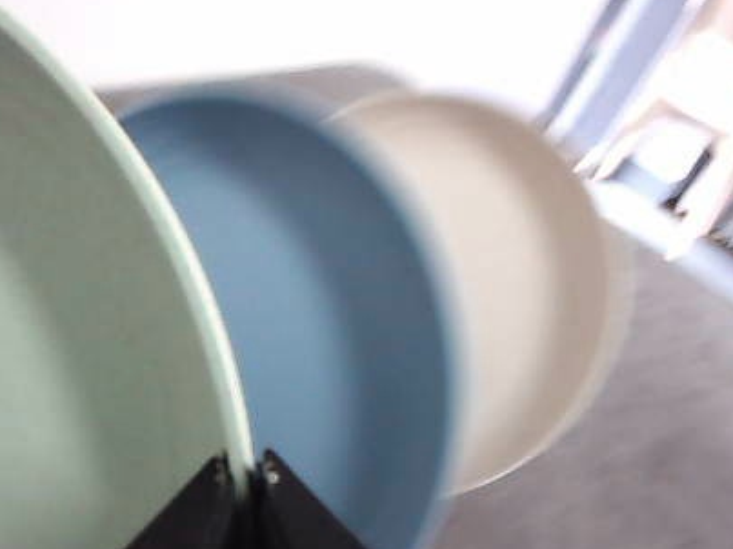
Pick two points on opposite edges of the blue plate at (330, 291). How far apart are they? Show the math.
Actual size ≈ 16.3 cm
Edges: (238, 93), (423, 541)
Size in the image = √((423 - 238)² + (541 - 93)²) = 485 px
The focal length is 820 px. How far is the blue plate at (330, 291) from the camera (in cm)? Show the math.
Distance from the camera = focal length × actual size / size in the image = 820 × 16.3 / 485 = 27.6 cm
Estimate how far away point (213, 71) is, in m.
0.79
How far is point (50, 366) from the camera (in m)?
0.17
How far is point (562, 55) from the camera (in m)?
1.43
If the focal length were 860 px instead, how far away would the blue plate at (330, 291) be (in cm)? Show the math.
Distance from the camera = focal length × actual size / size in the image = 860 × 16.3 / 485 = 28.9 cm
